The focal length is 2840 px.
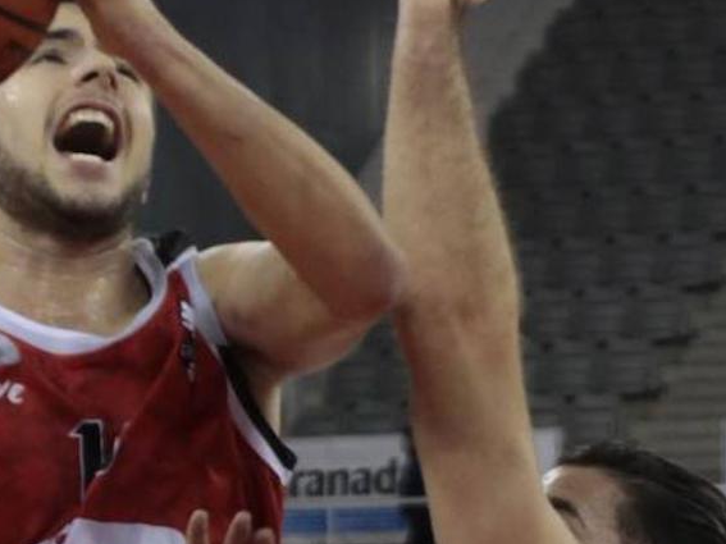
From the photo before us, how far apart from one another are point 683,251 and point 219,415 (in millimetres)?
16407

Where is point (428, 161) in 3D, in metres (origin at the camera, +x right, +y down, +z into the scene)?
(0.08, -0.13, 3.39)

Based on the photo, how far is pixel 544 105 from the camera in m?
21.5

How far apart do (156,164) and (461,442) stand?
15250 mm

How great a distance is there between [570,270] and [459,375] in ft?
54.5

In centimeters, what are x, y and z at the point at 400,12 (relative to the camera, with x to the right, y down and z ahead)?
(4, -31, 341)

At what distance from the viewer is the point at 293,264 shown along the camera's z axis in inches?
132

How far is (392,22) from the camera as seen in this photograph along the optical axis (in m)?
22.0

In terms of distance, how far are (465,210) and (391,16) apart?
1892 centimetres

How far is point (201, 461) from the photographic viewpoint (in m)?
3.71

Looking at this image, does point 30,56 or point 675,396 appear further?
point 675,396

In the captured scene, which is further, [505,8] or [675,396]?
[505,8]

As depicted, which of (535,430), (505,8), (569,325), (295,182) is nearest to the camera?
(295,182)

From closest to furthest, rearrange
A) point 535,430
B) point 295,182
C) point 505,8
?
point 295,182 < point 535,430 < point 505,8

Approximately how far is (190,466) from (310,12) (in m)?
17.7

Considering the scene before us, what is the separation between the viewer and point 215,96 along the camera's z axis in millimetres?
3251

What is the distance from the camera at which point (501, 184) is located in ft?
68.0

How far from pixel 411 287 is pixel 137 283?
611 millimetres

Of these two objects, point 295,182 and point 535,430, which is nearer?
point 295,182

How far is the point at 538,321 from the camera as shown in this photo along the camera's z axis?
63.9 feet

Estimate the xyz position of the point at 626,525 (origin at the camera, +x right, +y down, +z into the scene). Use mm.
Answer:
(316, 304, 3429)

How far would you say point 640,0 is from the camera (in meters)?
22.0

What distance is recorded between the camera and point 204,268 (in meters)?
3.82
